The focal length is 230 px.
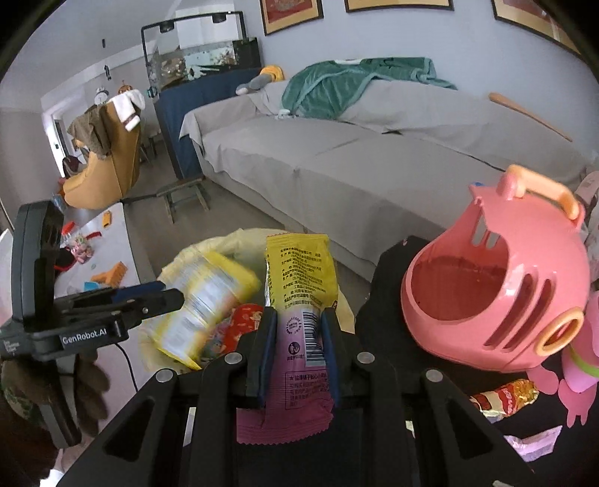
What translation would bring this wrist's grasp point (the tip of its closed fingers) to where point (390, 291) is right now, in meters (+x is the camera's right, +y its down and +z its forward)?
(0.109, 0.008, 0.129)

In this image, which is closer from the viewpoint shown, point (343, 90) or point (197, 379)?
point (197, 379)

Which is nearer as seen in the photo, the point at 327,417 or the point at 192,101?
the point at 327,417

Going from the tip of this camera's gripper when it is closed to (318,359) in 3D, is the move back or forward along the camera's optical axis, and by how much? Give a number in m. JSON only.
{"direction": "back", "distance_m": 0.031}

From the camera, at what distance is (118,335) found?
0.339 feet

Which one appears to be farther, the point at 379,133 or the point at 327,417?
the point at 379,133

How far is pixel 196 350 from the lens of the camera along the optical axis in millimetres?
197

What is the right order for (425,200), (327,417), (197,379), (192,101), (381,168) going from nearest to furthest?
(197,379) → (327,417) → (425,200) → (381,168) → (192,101)

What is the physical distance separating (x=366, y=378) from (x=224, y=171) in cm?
145.4

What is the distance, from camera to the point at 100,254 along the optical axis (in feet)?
1.837

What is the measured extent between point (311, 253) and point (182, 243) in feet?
4.134

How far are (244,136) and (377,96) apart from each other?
0.734 meters

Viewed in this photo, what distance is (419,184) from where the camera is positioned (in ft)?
1.866

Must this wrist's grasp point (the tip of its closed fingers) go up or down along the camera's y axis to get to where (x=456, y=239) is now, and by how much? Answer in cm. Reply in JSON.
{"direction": "up", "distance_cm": 5.4}

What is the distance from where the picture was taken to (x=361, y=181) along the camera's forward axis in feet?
2.034

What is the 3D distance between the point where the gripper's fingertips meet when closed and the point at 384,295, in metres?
0.162

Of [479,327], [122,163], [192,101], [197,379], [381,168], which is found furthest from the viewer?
[192,101]

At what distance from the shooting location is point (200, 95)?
1412 mm

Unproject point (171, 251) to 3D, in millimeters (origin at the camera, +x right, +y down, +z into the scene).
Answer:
(-723, -16, 1171)

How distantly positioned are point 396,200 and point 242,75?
1.892 metres

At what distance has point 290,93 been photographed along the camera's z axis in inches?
50.49

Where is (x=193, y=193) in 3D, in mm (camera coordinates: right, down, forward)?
(-768, -442, 1523)

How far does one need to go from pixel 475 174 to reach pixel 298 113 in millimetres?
1169

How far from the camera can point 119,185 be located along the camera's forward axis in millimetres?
1359

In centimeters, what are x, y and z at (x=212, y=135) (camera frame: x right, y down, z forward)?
(-57.3, -79.2, 131.8)

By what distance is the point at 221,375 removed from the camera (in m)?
0.066

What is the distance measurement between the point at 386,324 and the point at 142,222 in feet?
5.956
